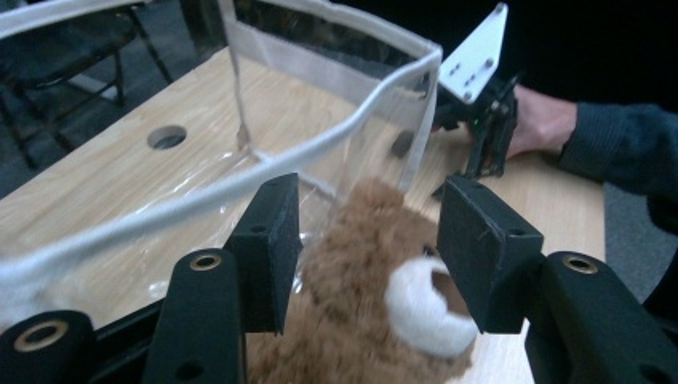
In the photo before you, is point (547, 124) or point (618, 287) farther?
point (547, 124)

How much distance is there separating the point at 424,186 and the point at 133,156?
1.167 feet

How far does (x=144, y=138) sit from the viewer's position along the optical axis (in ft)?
1.470

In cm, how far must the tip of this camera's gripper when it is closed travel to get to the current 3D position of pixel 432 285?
10.0

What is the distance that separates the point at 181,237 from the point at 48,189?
0.180 metres

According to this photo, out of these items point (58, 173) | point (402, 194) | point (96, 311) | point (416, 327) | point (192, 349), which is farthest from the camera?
point (58, 173)

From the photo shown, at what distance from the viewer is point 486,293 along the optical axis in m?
0.081

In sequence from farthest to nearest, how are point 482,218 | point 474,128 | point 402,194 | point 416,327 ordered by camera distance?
point 474,128, point 402,194, point 416,327, point 482,218

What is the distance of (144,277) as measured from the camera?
32.1 cm

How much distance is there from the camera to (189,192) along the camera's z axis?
389 mm

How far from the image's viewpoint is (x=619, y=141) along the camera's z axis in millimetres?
363

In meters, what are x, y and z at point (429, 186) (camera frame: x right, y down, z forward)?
(0.104, -0.007, 0.401)

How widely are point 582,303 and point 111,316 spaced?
0.348m

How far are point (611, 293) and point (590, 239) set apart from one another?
0.364 metres

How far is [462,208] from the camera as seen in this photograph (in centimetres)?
9.3

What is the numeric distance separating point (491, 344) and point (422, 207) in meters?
0.150

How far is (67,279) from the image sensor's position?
31.9cm

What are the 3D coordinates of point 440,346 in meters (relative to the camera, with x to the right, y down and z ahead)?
(0.056, 0.085, 0.191)

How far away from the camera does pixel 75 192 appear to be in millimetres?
386

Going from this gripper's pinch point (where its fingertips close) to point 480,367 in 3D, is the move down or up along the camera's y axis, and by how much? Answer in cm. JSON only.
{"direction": "down", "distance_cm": 13.1}

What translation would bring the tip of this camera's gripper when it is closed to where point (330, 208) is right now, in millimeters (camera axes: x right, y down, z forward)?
(-19, 10, 263)

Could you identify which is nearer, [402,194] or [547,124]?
[402,194]

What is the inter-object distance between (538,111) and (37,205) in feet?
1.797

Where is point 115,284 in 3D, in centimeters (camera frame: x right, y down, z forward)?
(-20.5, 8.4, 31.6)

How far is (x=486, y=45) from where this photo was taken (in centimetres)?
30.9

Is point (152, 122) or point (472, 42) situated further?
point (152, 122)

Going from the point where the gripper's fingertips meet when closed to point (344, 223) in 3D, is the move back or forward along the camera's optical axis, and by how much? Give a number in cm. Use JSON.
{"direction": "forward", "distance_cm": 12.3}
